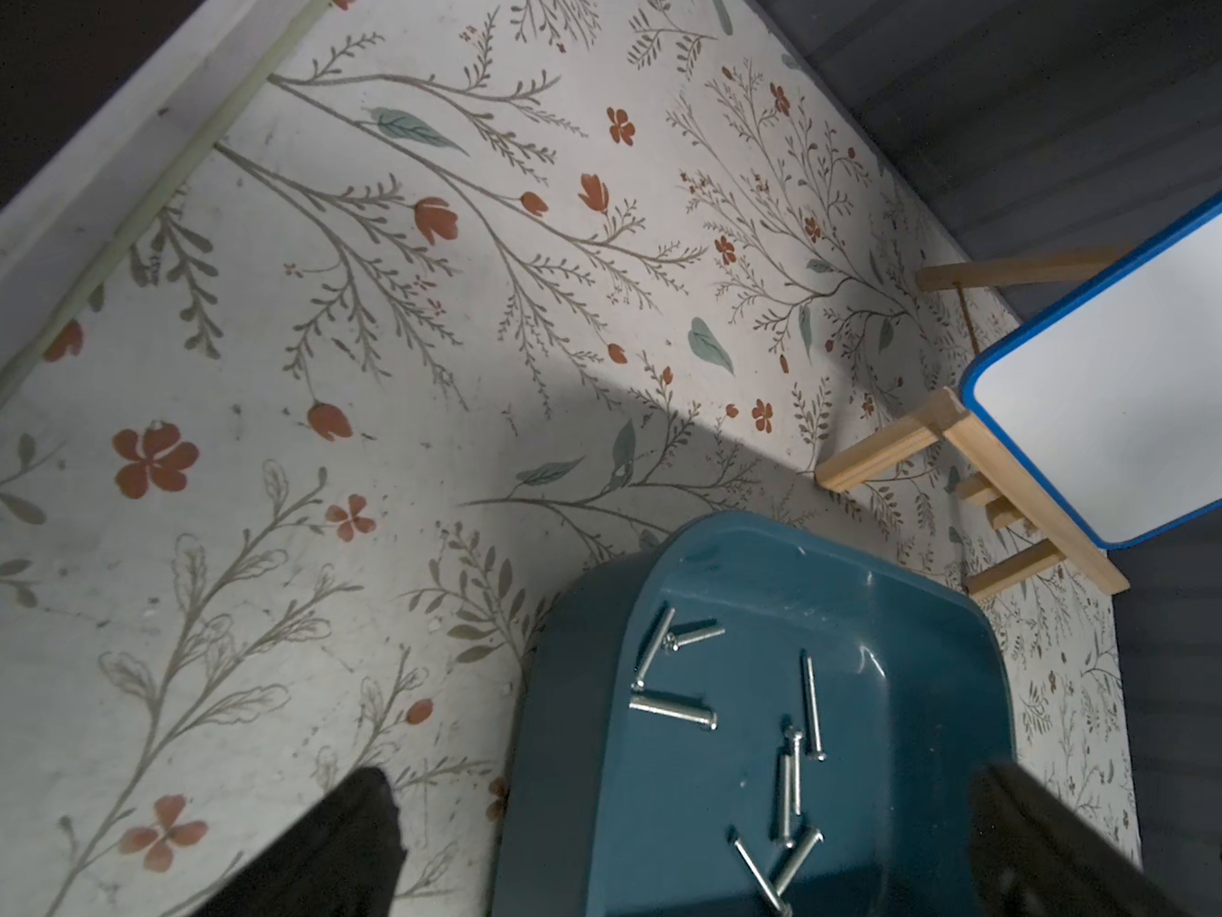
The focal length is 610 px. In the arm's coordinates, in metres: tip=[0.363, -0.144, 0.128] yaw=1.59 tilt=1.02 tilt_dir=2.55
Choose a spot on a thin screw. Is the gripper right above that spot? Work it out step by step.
Thin screw: at (779, 906)
Spot straight below the gripper: (414, 734)
Gap right in the picture ≈ 0.150 m
Gap up in the picture ≈ -0.070 m
Picture right, in the arm's axes = (cos(yaw), sin(yaw)) = (cos(1.59), sin(1.59)) = (-0.019, 1.000)
Picture up, in the arm's axes = (-sin(yaw), cos(yaw)) = (-1.000, -0.019)
Move = gap right × picture right + gap up × picture up = 0.150 × (-0.019, 1.000) + (-0.070) × (-1.000, -0.019) = (0.067, 0.151) m
New position = tip + move = (0.363, -0.144) + (0.067, 0.151) = (0.430, 0.007) m
Distance to move = √(0.067² + 0.151²) = 0.165 m
Lined up (within 0.02 m)? 0.165 ≥ 0.02, so no
